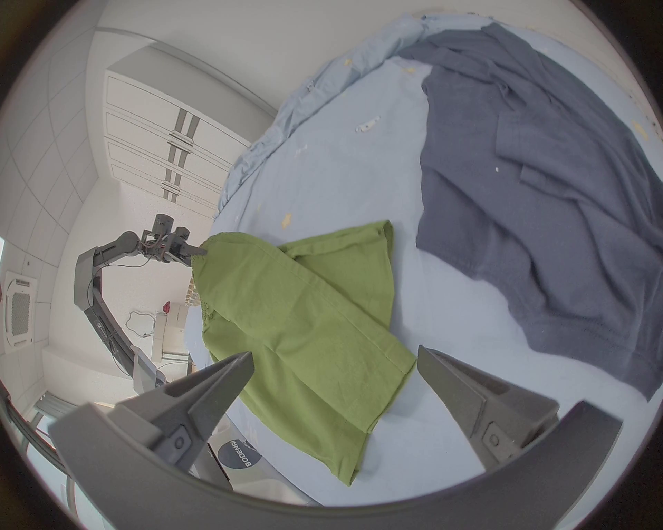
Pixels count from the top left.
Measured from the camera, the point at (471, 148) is 0.125 meters away.
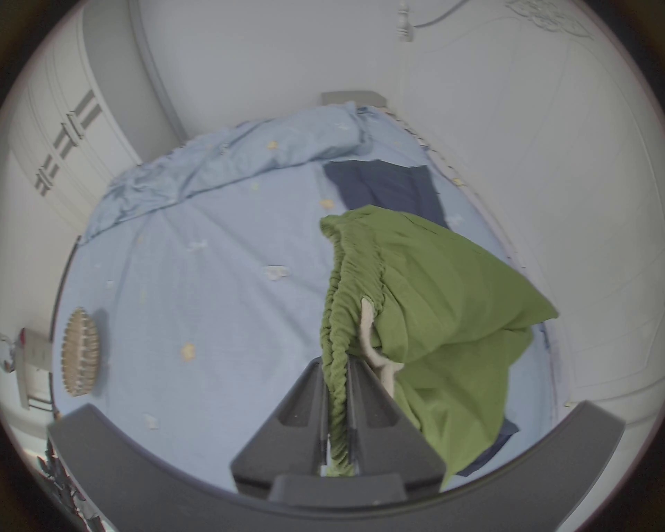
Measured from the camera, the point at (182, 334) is 0.275 meters away.
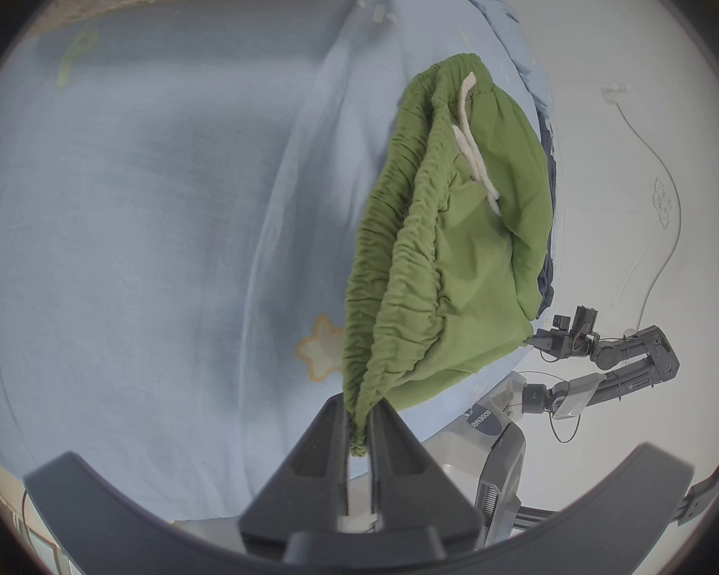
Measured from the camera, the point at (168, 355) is 0.064 meters away.
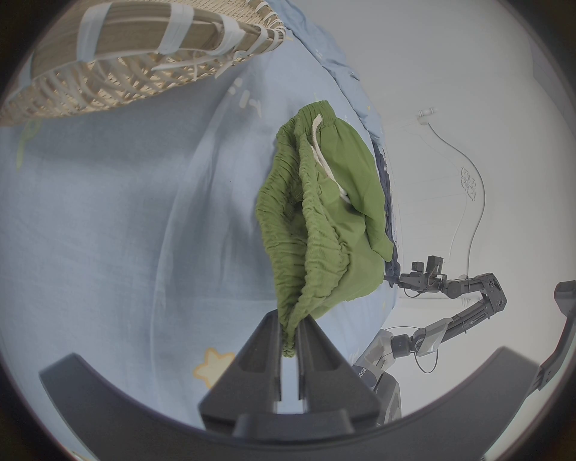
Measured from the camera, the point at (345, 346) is 0.235 meters away.
